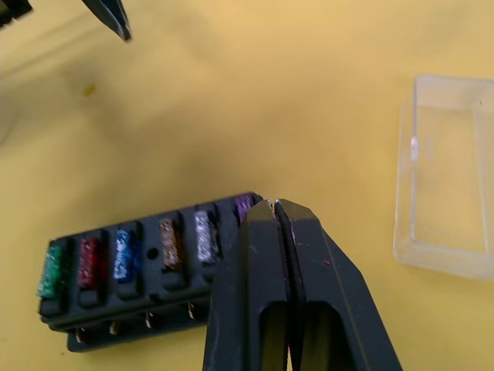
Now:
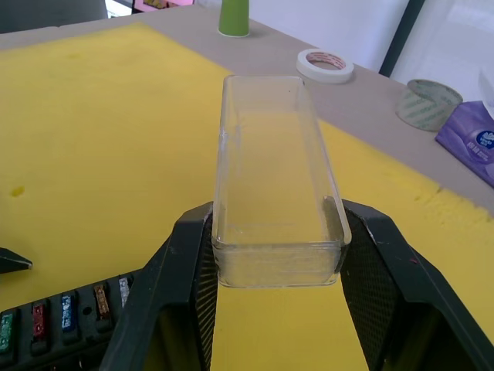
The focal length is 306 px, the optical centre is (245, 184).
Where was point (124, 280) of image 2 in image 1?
[203, 214]
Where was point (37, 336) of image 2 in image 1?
[84, 284]
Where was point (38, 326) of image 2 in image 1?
[86, 271]
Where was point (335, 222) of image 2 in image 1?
on the gripper
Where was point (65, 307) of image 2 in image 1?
[120, 247]
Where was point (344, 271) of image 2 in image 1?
on the gripper
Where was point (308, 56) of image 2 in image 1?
out of view
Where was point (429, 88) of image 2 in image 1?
out of view
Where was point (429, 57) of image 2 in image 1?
out of view
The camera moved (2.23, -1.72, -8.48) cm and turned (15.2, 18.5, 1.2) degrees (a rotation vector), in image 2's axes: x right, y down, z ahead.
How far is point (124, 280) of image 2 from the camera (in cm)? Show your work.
Match in image 1: (203, 214)
Lens distortion: small
Without the rotation = (203, 214) rotated by (-15.2, -18.5, -1.2) degrees = (88, 312)
Disparity in x = 88 - 124 = -36 px
Pixels from centre = 88 - 245 = -157 px
Depth = (focal length × move right - pixels from centre × move ahead) / disparity = (306 × 2.23 - (-157) × (-8.48)) / (-36) = (682.38 - 1331.36) / (-36) = -648.98 / (-36) = 18.0 cm
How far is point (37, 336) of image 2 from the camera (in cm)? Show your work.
Match in image 1: (84, 284)
Lens distortion: small
Without the rotation = (84, 284) rotated by (-15.2, -18.5, -1.2) degrees = (-119, 444)
Disparity in x = -119 - 37 = -156 px
Pixels from centre = -119 - 245 = -364 px
Depth = (focal length × move right - pixels from centre × move ahead) / disparity = (306 × 2.23 - (-364) × (-8.48)) / (-156) = (682.38 - 3086.72) / (-156) = -2404.34 / (-156) = 15.4 cm
